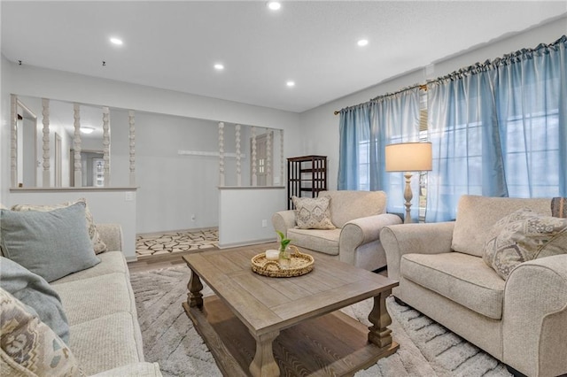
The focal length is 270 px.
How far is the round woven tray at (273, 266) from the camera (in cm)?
173.1
